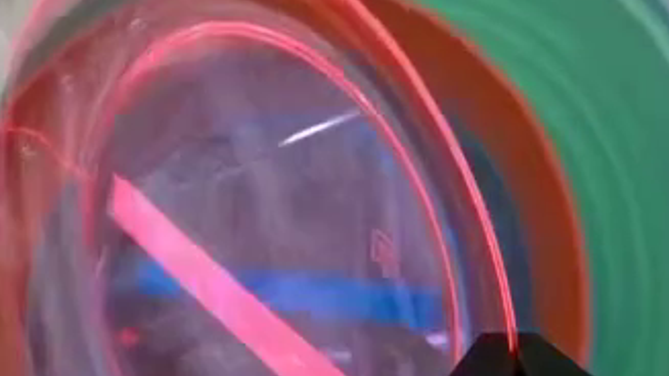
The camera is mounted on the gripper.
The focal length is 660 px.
<question>In terms of distance to the camera, which is greater: pixel <56, 211> or pixel <463, 139>? Reply in plain English.</question>
<answer>That would be pixel <56, 211>.</answer>
<question>Depth reading at pixel <258, 41> in centimeters? Round it. Reply in plain English.</question>
<answer>I'd estimate 20 cm.</answer>
<question>So how far away from us is pixel <78, 352> in this picture in centimeters? Round it. Reply in plain English.</question>
<answer>About 21 cm from the camera.</answer>
<question>Camera distance of pixel <9, 109> in centimeters? Round it. Reply in plain English.</question>
<answer>Depth: 22 cm.</answer>
<question>Along the viewing direction, how far away is pixel <156, 370> in centimeters? Round it. Reply in plain English.</question>
<answer>The depth is 20 cm.</answer>
